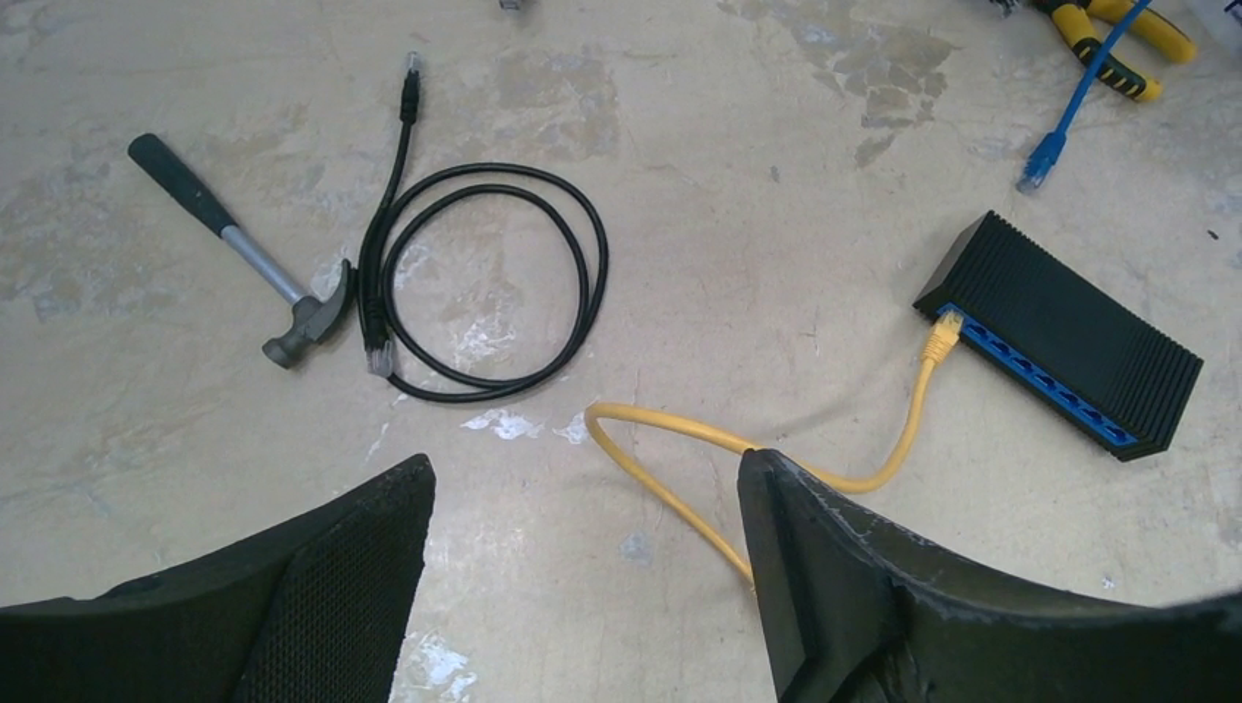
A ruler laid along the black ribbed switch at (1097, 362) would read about 14.6 cm.
